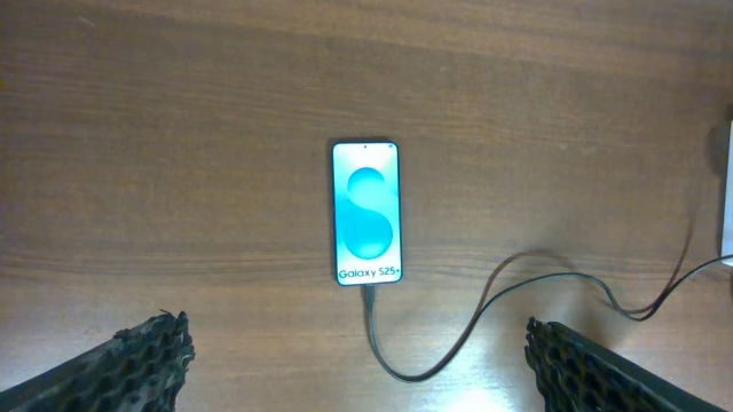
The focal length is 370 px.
hey which is further back, the point at (72, 30) or the point at (687, 165)
the point at (687, 165)
For this image, determine the depth of the point at (526, 101).
about 45.9 cm
In terms of distance to the camera, which is greater: the point at (299, 296) or the point at (119, 347)?
the point at (299, 296)
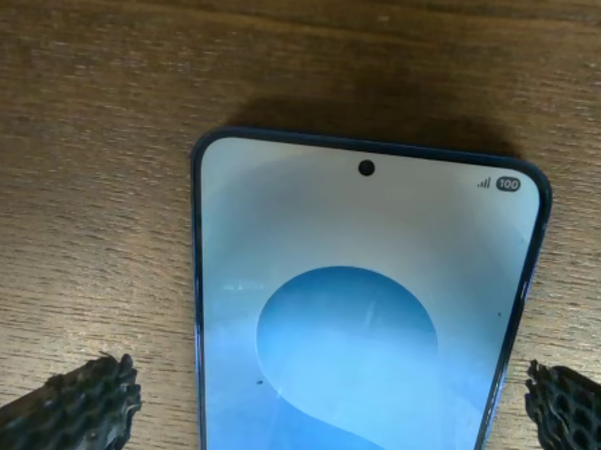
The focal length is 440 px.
hey which is further back, the point at (483, 164) or the point at (103, 257)
the point at (103, 257)
For this image, determine the depth of the point at (336, 67).
about 9.4 cm
In terms of distance to the camera, which is greater: the point at (433, 184) or the point at (54, 370)?
the point at (54, 370)
